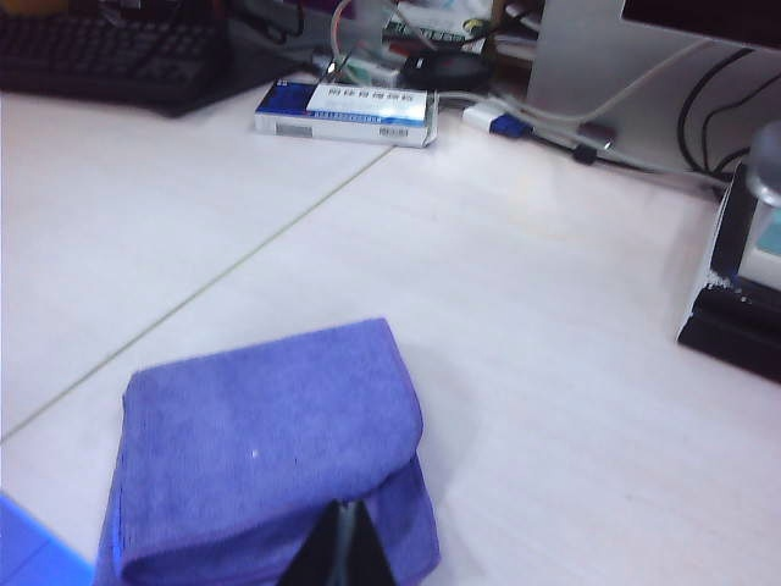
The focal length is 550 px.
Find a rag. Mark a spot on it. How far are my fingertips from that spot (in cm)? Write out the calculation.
Where the fingertips would meet: pixel (345, 507), depth ~ 9.6 cm
Rag: pixel (269, 440), depth ~ 30.5 cm
Ahead = object depth - fingertip depth = 30.5 - 9.6 = 20.9 cm
Right of the fingertips ~ -6.1 cm
Down from the fingertips ~ 4.4 cm
Straight-line distance = sqrt(ahead**2 + right**2 + down**2) = sqrt(20.9**2 + (-6.1)**2 + 4.4**2) = 22.2 cm
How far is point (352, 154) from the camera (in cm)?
59.5
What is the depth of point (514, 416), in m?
0.352
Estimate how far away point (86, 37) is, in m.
0.681
